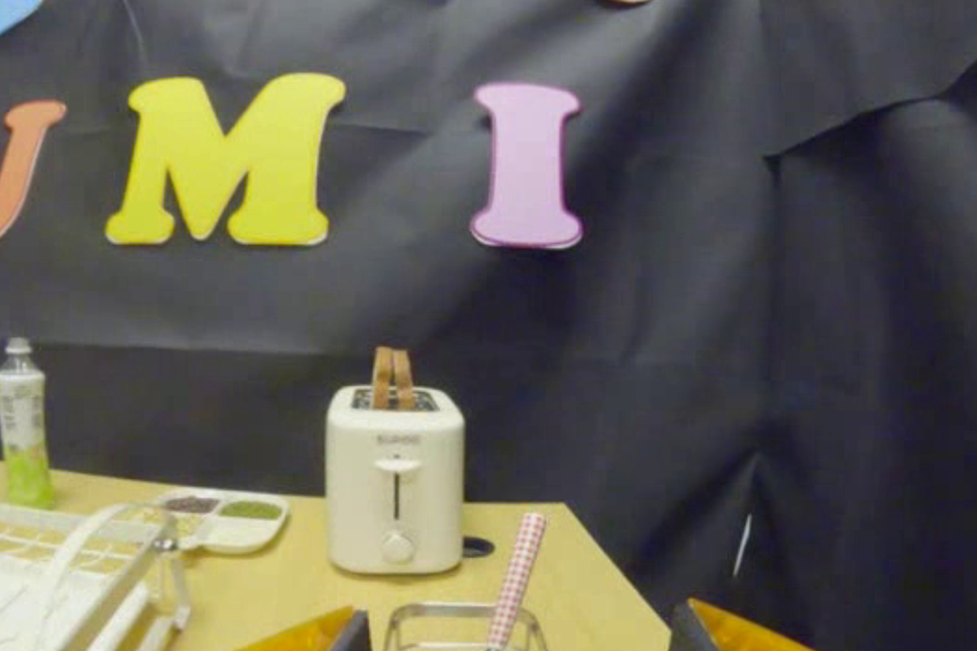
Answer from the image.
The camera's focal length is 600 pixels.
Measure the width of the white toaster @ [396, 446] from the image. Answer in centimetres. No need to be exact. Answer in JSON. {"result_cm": 12}
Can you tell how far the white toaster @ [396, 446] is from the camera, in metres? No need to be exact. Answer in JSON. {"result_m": 0.50}
